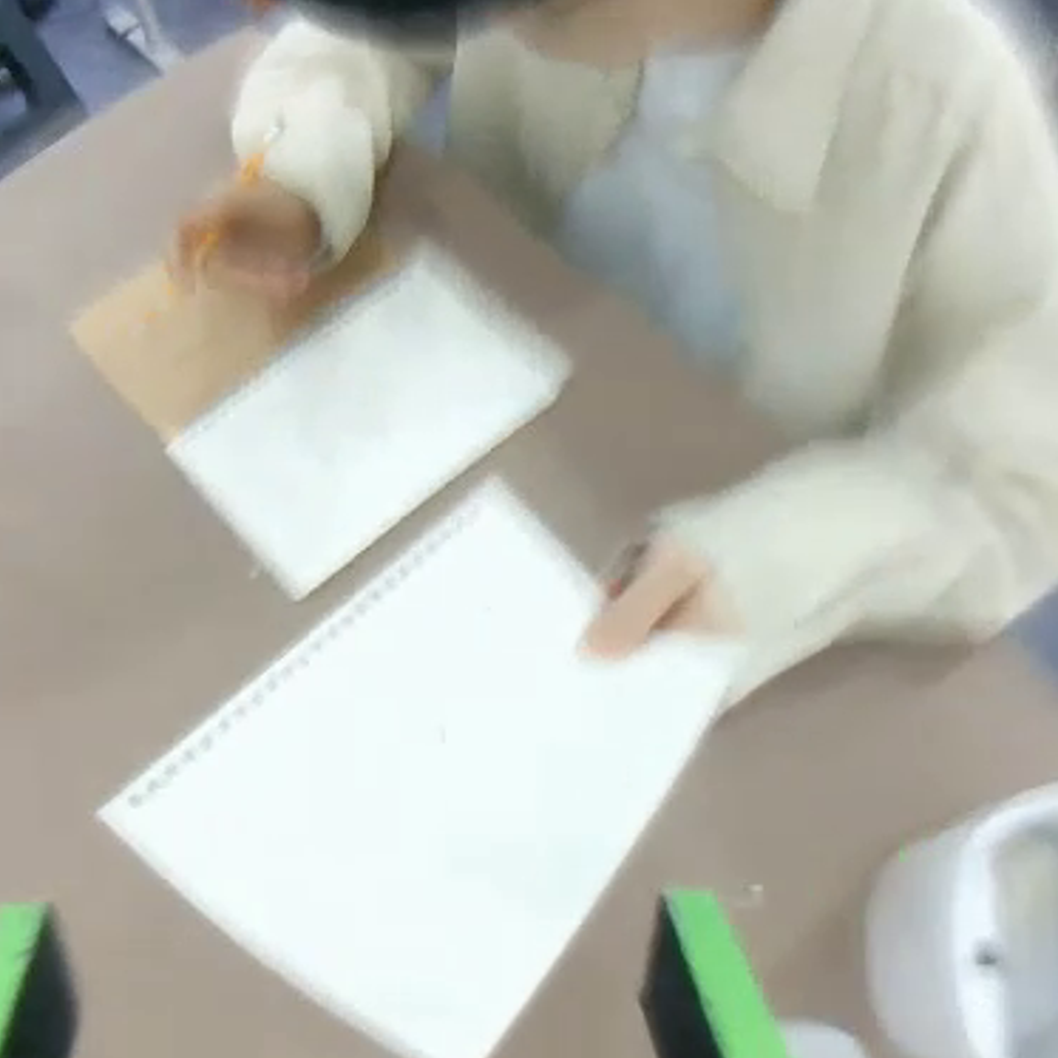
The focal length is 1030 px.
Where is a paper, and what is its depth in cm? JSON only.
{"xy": [424, 375], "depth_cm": 60.6}
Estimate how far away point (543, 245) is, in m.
0.627
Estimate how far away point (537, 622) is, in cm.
41.1
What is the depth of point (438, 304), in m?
0.620
